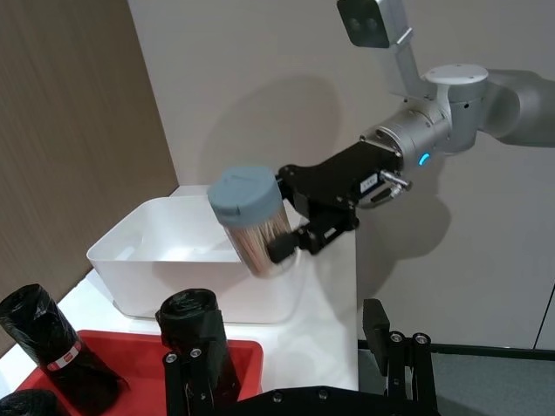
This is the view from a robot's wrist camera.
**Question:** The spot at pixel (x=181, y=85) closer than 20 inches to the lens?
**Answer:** Nope

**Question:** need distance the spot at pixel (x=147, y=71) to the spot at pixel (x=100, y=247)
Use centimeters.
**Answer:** 52 centimeters

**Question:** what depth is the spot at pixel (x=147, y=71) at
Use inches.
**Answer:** 33 inches

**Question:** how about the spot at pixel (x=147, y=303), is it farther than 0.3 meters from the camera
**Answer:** Yep

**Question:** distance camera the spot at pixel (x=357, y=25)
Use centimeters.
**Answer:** 26 centimeters

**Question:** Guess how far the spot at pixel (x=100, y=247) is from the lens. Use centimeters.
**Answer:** 50 centimeters

